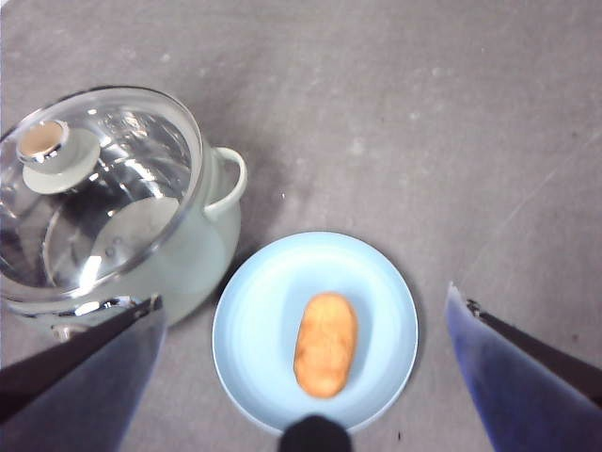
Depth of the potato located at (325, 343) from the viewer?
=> around 0.368 m
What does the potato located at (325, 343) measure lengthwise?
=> around 0.091 m
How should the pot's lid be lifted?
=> Gently, by its top knob.
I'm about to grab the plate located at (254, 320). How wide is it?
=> around 0.201 m
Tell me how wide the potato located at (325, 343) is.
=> around 0.051 m
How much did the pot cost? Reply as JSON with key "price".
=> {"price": "can't tell from the photo"}
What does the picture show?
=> A pale pot with a clear lid stands on a grey-brown surface beside a light blue plate holding an orange, potato-shaped item, with gripper fingers at the lower edges.
